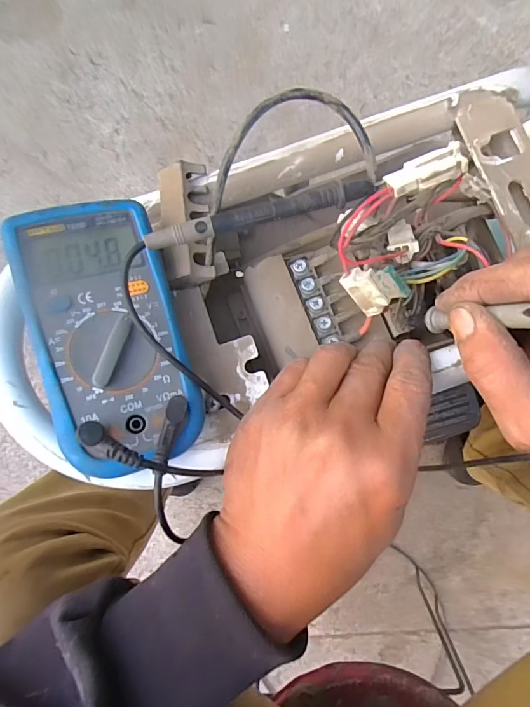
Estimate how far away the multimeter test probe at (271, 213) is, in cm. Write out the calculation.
Endpoints: (143, 241), (372, 185)
Real size ~ 11.2 cm
Size in the image = sqrt((372 - 143)**2 + (241 - 185)**2) = 236 px
Focal length ~ 420 px
Depth = focal length * real size / size in the image = 420 * 11.2 / 236 = 19.9 cm
